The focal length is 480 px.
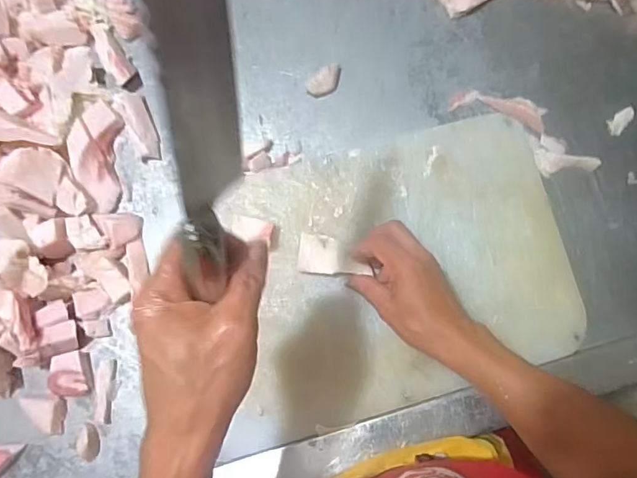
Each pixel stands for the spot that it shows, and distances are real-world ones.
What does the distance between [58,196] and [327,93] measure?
315 mm

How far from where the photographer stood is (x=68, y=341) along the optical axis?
0.54 meters

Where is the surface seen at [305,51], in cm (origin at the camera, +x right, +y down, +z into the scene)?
(-1.2, -22.8, 60.5)

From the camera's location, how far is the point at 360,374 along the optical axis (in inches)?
20.25

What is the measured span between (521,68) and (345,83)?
22.3 centimetres

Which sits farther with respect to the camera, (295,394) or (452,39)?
(452,39)

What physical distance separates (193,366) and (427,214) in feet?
1.13

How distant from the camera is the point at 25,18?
0.61 m

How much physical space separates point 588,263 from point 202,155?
0.48 m

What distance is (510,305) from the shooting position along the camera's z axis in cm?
51.4

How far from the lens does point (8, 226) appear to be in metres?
0.54

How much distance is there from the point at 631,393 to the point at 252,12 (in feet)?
4.55

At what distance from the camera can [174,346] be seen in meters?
0.28

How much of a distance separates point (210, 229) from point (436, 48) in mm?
445

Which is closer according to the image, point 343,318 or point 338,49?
point 343,318

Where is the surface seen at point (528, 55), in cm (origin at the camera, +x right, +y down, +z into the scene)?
(26.6, -23.1, 59.0)

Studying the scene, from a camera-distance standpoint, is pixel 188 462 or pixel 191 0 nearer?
pixel 191 0

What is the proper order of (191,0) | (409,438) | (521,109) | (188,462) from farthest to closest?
1. (521,109)
2. (409,438)
3. (188,462)
4. (191,0)

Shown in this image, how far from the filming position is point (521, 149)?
1.795 feet

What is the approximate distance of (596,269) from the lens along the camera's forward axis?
538 millimetres

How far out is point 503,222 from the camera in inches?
20.94

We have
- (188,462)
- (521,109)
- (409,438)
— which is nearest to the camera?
(188,462)

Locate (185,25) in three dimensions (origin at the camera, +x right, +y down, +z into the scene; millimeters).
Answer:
(-61, -100, 241)
